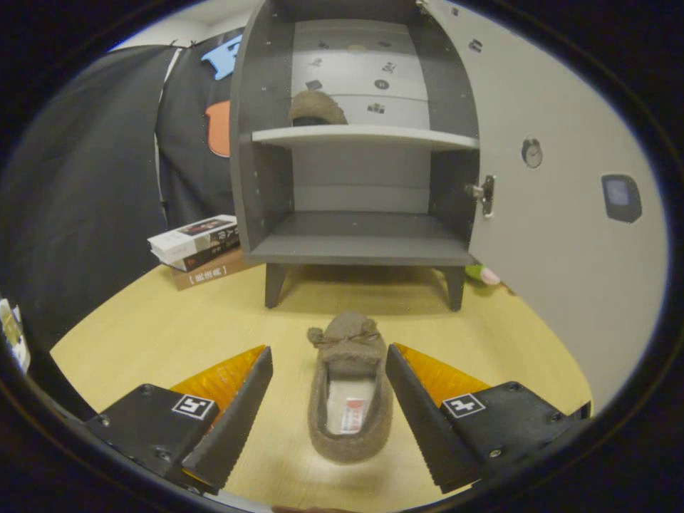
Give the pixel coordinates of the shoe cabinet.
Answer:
(360,142)

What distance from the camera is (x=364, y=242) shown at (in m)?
0.286

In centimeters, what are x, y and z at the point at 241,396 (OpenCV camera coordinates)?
(-4.4, 7.3, 7.7)

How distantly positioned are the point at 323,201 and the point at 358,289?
0.205 metres

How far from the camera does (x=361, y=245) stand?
27.9 cm

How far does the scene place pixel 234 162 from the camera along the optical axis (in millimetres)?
204

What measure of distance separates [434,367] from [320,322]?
19.2 cm

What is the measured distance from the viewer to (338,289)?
1.156 ft

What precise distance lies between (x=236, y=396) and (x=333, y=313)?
0.733 ft

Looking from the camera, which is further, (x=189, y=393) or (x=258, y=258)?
(x=258, y=258)

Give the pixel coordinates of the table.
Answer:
[147, 335]

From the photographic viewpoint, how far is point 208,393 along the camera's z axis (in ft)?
0.237

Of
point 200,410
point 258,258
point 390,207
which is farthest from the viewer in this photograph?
point 390,207

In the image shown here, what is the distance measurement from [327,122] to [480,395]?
0.376m

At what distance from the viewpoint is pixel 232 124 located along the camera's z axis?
18.5 cm

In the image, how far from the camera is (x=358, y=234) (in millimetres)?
313

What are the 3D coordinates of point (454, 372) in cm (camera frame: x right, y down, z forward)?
(6.1, 6.9, 9.5)

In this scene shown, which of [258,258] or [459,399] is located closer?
[459,399]

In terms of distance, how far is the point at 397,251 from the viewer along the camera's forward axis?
0.263 metres
